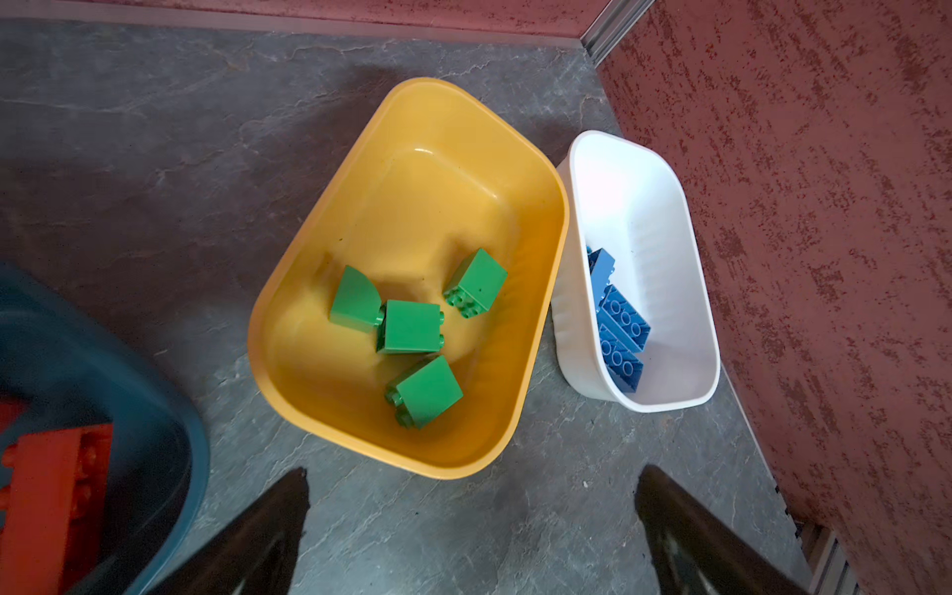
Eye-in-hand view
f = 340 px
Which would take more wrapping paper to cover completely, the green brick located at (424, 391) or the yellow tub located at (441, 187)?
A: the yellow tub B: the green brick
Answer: A
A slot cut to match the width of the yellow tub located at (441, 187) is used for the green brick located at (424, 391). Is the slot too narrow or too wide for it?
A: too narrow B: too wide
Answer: B
